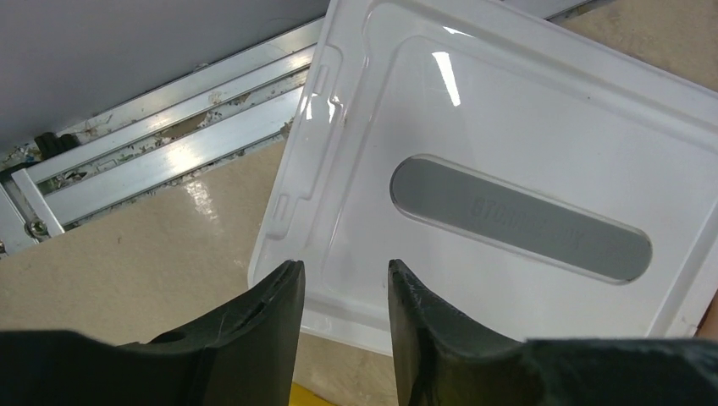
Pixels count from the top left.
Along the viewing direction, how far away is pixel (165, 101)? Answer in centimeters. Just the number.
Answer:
22.4
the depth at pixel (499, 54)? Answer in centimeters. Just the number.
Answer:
19.5
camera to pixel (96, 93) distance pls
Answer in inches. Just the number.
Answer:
8.2
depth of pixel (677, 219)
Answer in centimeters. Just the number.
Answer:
22.0
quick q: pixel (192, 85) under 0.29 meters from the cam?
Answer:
yes
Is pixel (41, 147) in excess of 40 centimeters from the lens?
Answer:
no
